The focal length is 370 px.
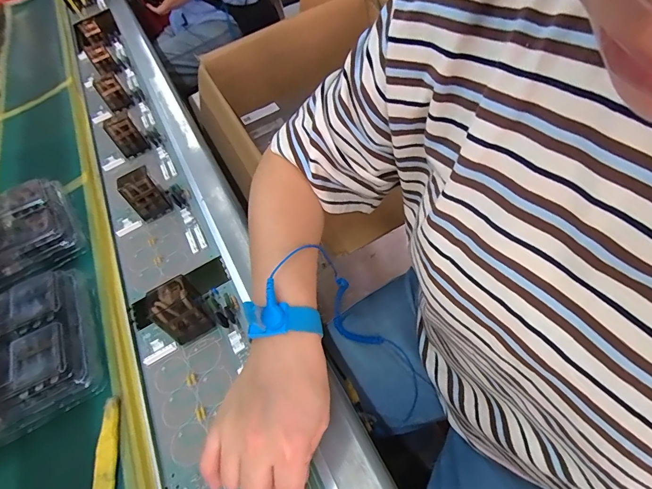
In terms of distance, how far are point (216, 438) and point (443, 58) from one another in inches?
11.24

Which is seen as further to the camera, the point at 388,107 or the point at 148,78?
the point at 148,78

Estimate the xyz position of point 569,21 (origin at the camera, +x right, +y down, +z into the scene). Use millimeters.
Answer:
(114, -105, 173)

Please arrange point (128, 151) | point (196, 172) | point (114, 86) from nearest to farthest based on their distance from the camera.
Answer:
point (196, 172) → point (128, 151) → point (114, 86)

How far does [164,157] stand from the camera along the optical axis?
58.6 cm

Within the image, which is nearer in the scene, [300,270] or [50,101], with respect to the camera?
[300,270]

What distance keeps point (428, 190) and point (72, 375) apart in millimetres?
368

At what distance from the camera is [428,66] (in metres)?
0.233

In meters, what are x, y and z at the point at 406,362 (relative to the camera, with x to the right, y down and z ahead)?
(0.105, 0.154, 0.483)

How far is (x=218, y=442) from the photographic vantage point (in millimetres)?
252

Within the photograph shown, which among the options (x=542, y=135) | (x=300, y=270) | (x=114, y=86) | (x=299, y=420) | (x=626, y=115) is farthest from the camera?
(x=114, y=86)

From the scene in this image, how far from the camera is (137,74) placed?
0.774 m

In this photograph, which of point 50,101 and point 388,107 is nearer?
point 388,107

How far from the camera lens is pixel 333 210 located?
1.226 feet

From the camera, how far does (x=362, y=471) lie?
289 millimetres

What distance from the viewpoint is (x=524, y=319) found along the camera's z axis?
21.3cm

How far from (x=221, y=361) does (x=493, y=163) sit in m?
0.311

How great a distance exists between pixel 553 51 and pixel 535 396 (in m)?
0.194

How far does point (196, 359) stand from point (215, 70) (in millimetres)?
579

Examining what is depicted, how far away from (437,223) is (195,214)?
356 mm

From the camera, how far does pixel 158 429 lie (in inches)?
13.92

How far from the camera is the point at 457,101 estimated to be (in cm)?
22.8

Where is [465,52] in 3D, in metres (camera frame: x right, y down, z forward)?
(0.080, -0.110, 0.212)
